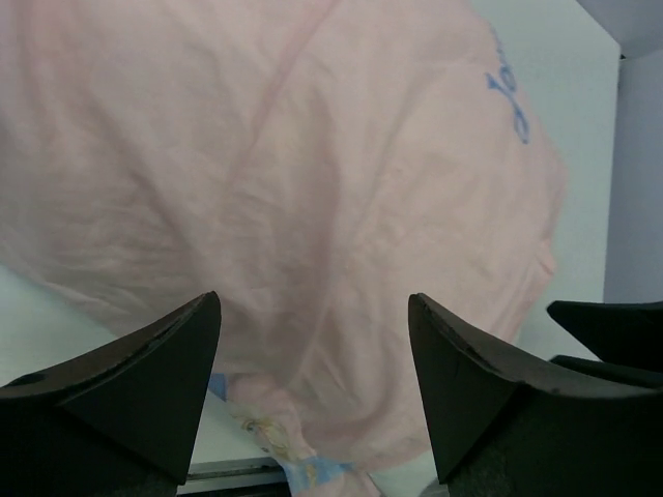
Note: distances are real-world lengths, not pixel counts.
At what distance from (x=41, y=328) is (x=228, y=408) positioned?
5.95 inches

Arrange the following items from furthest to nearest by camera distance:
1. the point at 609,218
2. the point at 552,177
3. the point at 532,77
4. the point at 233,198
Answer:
the point at 609,218 > the point at 532,77 > the point at 552,177 > the point at 233,198

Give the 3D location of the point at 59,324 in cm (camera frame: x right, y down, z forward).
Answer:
(-18.8, 5.0, 28.1)

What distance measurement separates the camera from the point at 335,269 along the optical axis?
19.1 centimetres

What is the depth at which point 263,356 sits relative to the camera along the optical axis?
229mm

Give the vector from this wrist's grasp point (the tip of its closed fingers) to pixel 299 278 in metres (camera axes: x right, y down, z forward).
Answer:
(-0.009, -0.005, 0.044)

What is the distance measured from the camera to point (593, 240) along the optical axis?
696mm

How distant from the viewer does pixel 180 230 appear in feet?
0.565

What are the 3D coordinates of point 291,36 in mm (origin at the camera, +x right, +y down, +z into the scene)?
(-15, -84, 157)

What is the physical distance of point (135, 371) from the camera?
8.6 cm

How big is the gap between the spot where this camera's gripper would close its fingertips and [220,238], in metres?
0.056

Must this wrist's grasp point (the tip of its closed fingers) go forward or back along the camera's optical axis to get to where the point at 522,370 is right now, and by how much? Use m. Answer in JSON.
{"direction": "back", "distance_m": 0.071}

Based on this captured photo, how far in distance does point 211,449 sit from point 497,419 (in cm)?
32.4

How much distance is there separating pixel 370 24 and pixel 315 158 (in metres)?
0.066

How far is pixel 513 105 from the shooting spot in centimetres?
23.9

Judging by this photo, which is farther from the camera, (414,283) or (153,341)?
(414,283)

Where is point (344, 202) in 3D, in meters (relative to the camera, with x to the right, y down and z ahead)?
(0.007, -0.022, 0.177)

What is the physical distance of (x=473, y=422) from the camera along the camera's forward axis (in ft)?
0.278

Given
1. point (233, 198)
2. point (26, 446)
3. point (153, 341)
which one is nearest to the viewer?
point (26, 446)

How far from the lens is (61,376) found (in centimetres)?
7.6

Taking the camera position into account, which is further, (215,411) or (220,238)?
(215,411)

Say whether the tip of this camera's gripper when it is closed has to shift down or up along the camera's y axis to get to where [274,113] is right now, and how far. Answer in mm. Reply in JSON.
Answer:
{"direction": "up", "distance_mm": 73}

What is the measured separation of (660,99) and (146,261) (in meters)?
0.952

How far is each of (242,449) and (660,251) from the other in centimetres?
77.7

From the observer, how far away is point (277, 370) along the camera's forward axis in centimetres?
24.0

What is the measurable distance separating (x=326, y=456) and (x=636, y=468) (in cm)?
26.6
